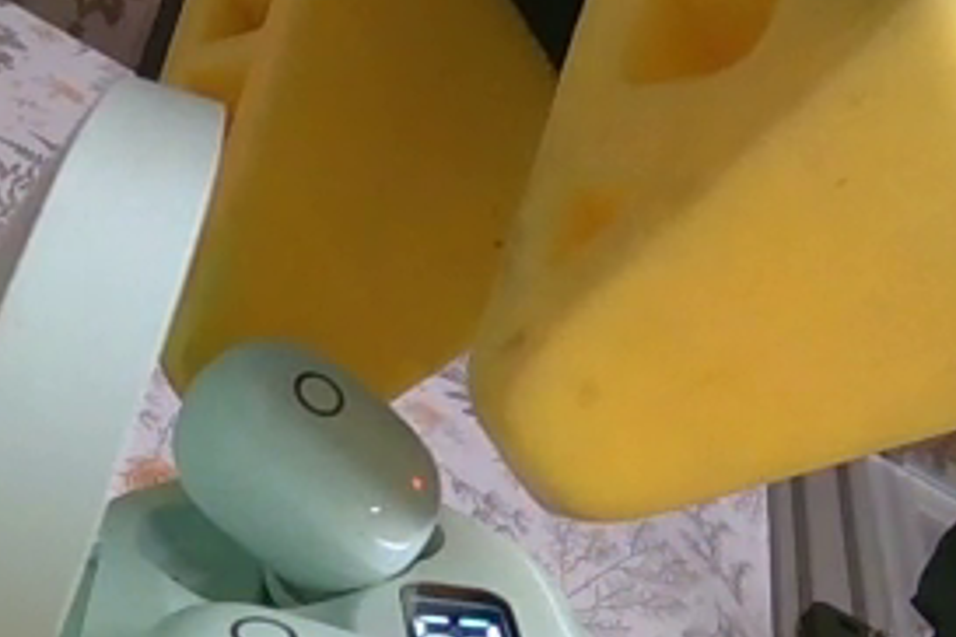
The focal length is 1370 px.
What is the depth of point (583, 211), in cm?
8.5
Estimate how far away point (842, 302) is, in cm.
8.1
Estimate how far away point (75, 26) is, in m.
0.84
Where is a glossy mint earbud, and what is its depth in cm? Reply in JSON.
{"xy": [299, 463], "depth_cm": 9.6}
